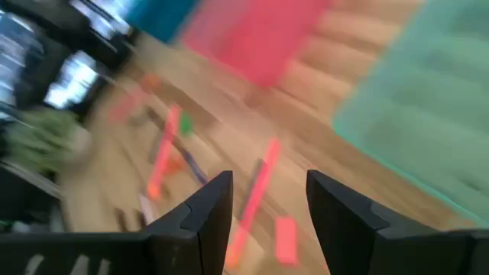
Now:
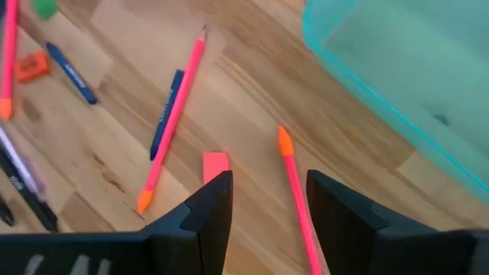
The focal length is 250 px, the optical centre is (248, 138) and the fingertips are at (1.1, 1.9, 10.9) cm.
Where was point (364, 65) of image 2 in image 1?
[391, 150]
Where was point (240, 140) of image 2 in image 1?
[303, 208]
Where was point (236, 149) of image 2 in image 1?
[300, 215]
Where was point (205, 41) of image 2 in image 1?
[279, 142]
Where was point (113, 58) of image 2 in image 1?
[221, 156]
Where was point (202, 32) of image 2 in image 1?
[276, 136]
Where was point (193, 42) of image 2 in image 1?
[271, 143]
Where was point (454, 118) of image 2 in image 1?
[482, 185]
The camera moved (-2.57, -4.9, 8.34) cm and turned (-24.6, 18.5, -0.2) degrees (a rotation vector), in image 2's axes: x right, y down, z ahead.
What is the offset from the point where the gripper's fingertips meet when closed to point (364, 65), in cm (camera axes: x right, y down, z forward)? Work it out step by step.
Match in image 1: (391, 150)
Lens distortion: small
With the camera's turn undone = (391, 150) rotated by (24.6, -18.5, 0.2) degrees = (303, 43)
Parallax in x = 303 - 364 = -61 px
Pixels from centre = 303 - 248 = 55 px
Depth = (focal length * move right - pixels from centre * move ahead) / parallax = (250 * (-2.57) - 55 * 8.34) / (-61) = (-642.5 - 458.7) / (-61) = -1101.2 / (-61) = 18.1 cm
Right of the camera = (x - centre x) * depth / focal length = (364 - 248) * 18.1 / 250 = 8.4 cm
Down from the camera = (y - centre y) * depth / focal length = (65 - 138) * 18.1 / 250 = -5.3 cm
Offset = (right, down, depth) - fingertips = (8.4, -5.3, 18.1) - (1.1, 1.9, 10.9) = (7.3, -7.2, 7.2) cm
Between the fingers? no
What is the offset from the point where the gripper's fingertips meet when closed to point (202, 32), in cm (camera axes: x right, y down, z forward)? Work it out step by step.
Match in image 1: (276, 136)
Lens distortion: small, but the point shifts too little to triangulate reliably
Depth: about 22.3 cm
Right of the camera = (x - centre x) * depth / focal length = (202 - 248) * 22.3 / 250 = -4.1 cm
Down from the camera = (y - centre y) * depth / focal length = (32 - 138) * 22.3 / 250 = -9.5 cm
Offset = (right, down, depth) - fingertips = (-4.1, -9.5, 22.3) - (1.1, 1.9, 10.9) = (-5.2, -11.4, 11.4) cm
Between the fingers? no
